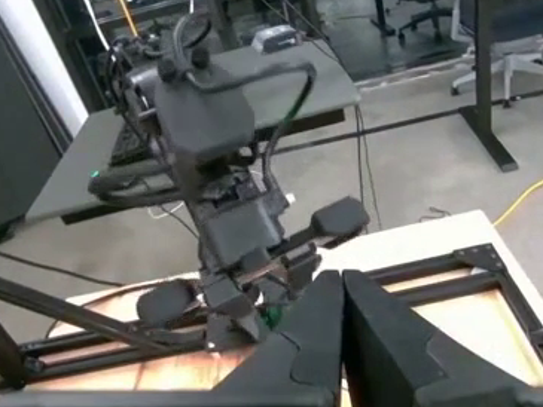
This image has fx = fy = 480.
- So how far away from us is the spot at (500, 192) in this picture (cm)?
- 224.0 centimetres
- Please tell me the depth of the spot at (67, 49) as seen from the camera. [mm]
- 3431 millimetres
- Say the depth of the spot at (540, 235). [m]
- 1.941 metres
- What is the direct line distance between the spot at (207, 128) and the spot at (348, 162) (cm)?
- 252.0 centimetres
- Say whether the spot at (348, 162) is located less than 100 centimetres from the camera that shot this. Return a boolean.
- false
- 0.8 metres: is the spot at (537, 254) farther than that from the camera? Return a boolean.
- true
